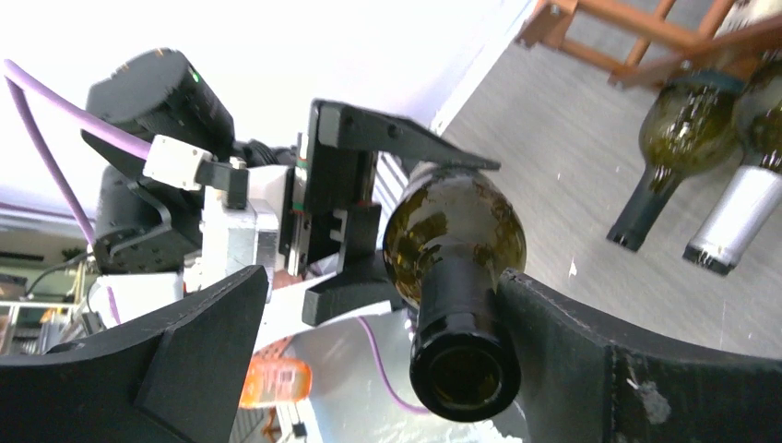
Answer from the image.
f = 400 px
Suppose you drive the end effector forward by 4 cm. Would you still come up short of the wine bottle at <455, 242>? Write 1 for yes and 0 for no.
0
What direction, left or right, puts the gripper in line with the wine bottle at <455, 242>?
right
